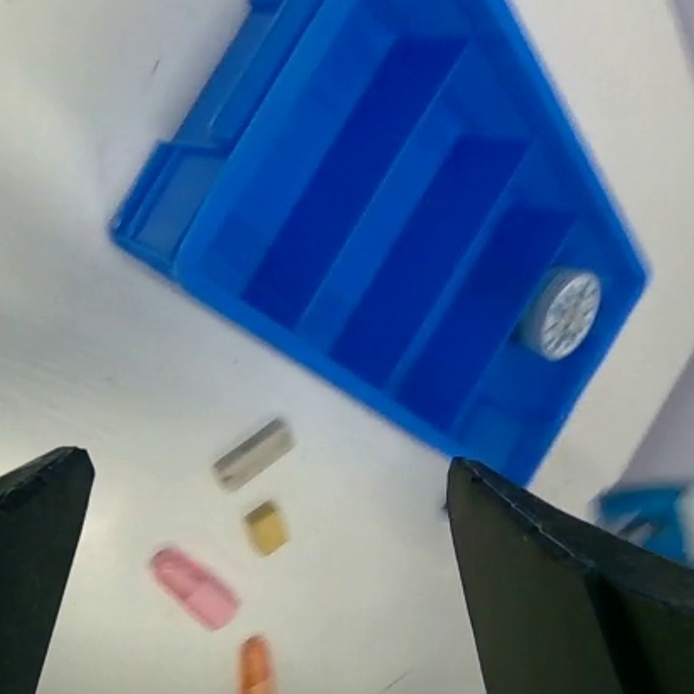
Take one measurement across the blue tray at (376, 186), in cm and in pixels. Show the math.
Physical size ≈ 19.3 cm
Edges: (310, 366), (519, 30)
Size in pixels = √((519 − 310)² + (366 − 30)²) = 396 px
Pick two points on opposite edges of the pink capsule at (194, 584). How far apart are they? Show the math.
Physical size ≈ 2.7 cm
Edges: (179, 602), (207, 571)
Size in pixels = √((207 − 179)² + (602 − 571)²) = 42 px
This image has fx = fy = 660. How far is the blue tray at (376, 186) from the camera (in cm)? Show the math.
Distance = focal length × physical size ÷ size in pixels = 660 × 19.3 ÷ 396 = 32.2 cm
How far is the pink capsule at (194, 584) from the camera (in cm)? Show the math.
Distance = focal length × physical size ÷ size in pixels = 660 × 2.7 ÷ 42 = 42.4 cm
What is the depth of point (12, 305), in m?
0.31
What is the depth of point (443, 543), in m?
0.61
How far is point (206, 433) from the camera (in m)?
0.40
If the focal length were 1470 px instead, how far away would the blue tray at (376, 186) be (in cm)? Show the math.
Distance = focal length × physical size ÷ size in pixels = 1470 × 19.3 ÷ 396 = 71.6 cm
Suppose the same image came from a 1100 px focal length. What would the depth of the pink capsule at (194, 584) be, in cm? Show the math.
Distance = focal length × physical size ÷ size in pixels = 1100 × 2.7 ÷ 42 = 70.7 cm
